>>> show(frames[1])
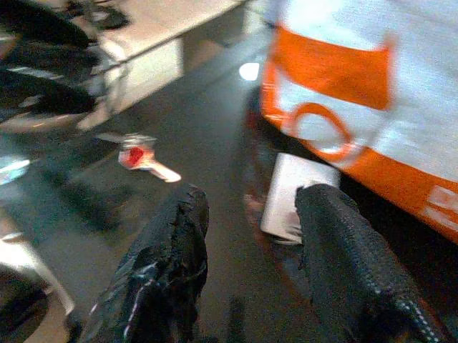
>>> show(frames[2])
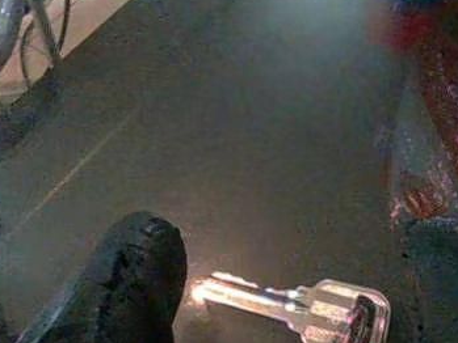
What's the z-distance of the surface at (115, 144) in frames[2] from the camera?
It's 0.181 m away.
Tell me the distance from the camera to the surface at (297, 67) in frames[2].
0.189 m from the camera.
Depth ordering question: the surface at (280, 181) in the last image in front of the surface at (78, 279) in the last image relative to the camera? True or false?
false
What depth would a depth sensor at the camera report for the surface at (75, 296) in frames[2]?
That's 0.074 m.
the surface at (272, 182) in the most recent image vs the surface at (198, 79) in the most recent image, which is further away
That's the surface at (198, 79) in the most recent image.
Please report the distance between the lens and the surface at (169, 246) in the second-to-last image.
About 0.065 m from the camera.
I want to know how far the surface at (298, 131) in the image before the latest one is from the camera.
0.256 m or so.
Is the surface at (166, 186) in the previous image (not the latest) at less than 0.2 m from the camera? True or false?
false
